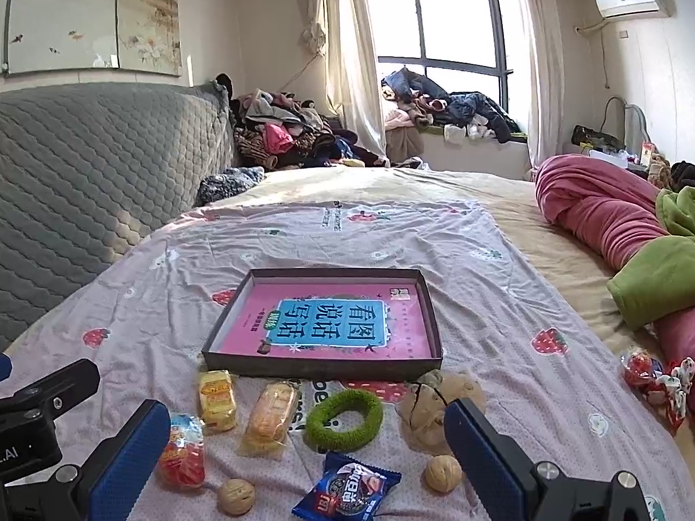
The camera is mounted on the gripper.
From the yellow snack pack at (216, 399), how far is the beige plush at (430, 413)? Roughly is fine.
They're about 223 millimeters apart.
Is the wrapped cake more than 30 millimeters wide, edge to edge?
Yes
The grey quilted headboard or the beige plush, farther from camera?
The grey quilted headboard is further.
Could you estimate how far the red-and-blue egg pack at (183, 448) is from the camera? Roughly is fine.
Depth: 262 millimeters.
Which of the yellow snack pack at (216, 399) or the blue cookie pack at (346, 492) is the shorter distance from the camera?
The blue cookie pack, it seems.
